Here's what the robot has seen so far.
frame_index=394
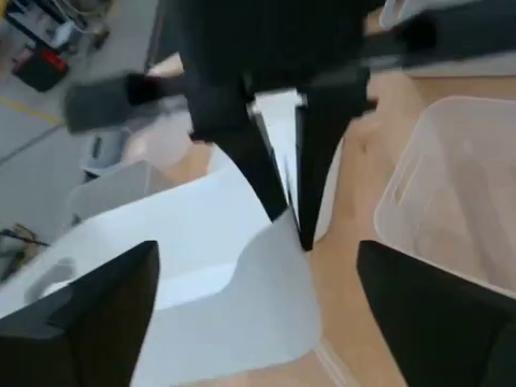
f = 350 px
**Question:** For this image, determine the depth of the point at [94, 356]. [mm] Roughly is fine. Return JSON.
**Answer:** {"estimate_mm": 64}

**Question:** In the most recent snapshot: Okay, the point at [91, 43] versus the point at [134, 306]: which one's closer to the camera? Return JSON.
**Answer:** {"estimate": "point at [134, 306]"}

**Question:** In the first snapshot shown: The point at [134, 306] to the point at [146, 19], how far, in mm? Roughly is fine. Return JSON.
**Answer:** {"estimate_mm": 3689}

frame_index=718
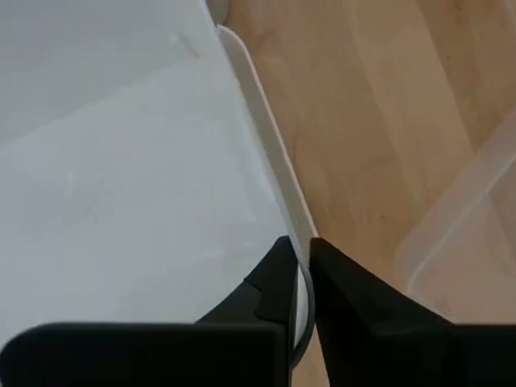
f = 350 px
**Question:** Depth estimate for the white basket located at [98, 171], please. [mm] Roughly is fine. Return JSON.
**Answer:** {"estimate_mm": 225}

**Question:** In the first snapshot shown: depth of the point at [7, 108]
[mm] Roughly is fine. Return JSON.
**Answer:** {"estimate_mm": 4182}

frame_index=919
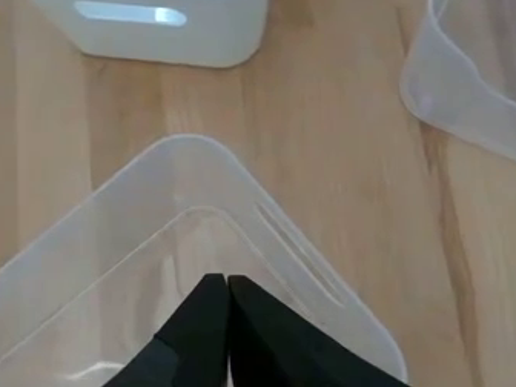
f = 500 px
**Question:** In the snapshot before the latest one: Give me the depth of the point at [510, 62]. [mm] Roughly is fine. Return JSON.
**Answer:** {"estimate_mm": 214}

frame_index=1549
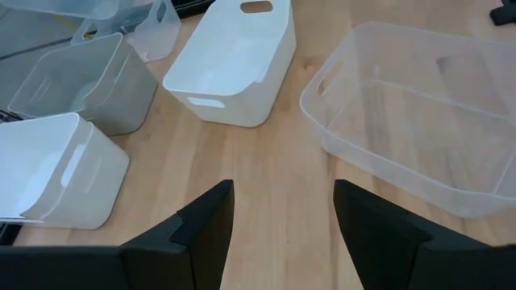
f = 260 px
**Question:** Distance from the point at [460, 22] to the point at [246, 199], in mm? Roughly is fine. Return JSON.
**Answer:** {"estimate_mm": 369}

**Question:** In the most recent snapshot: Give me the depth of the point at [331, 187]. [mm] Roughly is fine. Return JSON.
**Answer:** {"estimate_mm": 295}

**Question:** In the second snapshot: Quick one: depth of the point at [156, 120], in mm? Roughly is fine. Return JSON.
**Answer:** {"estimate_mm": 219}

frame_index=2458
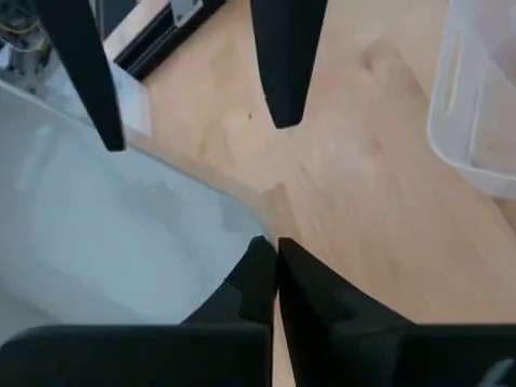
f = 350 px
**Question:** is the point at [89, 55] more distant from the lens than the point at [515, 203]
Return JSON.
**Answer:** {"estimate": false}

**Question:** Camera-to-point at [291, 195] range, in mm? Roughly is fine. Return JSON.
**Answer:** {"estimate_mm": 327}

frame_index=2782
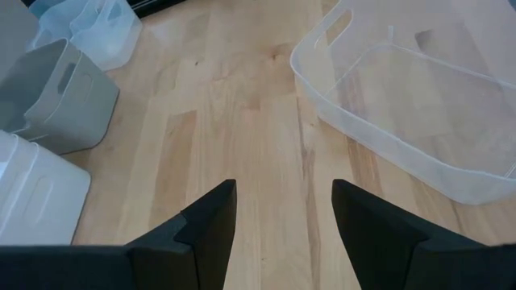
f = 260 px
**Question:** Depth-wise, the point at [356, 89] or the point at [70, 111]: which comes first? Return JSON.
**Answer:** {"estimate": "point at [356, 89]"}

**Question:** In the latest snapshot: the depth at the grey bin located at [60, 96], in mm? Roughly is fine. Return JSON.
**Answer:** {"estimate_mm": 346}

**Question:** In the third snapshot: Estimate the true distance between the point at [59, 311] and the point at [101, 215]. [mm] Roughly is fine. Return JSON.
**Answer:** {"estimate_mm": 60}

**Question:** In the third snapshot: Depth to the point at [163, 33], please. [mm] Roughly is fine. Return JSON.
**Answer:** {"estimate_mm": 263}

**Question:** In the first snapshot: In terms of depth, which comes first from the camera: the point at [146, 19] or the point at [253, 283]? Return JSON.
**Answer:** {"estimate": "point at [253, 283]"}

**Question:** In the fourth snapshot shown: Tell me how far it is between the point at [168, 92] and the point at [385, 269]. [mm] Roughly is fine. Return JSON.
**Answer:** {"estimate_mm": 474}

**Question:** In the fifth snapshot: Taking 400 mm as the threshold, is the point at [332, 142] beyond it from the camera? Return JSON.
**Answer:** {"estimate": false}

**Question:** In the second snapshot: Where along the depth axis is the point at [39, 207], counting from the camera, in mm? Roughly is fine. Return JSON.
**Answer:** {"estimate_mm": 232}

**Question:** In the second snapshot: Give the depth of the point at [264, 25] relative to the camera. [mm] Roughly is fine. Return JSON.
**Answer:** {"estimate_mm": 247}

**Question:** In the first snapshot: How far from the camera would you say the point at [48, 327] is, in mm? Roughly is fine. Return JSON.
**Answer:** {"estimate_mm": 55}

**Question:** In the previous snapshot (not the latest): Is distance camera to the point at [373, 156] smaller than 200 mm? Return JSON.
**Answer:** {"estimate": false}

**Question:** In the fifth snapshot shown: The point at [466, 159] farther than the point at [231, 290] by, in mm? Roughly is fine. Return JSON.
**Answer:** {"estimate_mm": 178}

